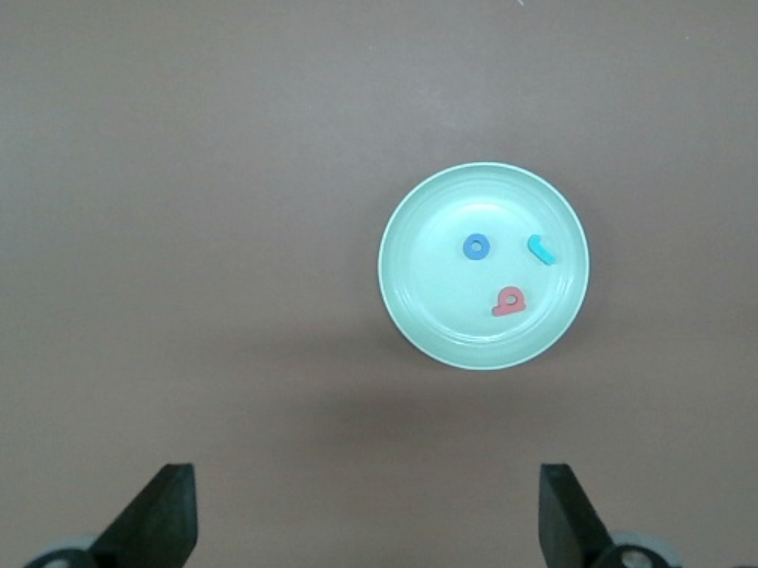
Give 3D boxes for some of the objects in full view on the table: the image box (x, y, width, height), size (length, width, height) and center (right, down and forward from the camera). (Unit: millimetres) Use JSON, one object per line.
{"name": "mint green plate", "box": [379, 162, 211, 208], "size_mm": [193, 192, 23], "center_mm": [99, -17, 558]}

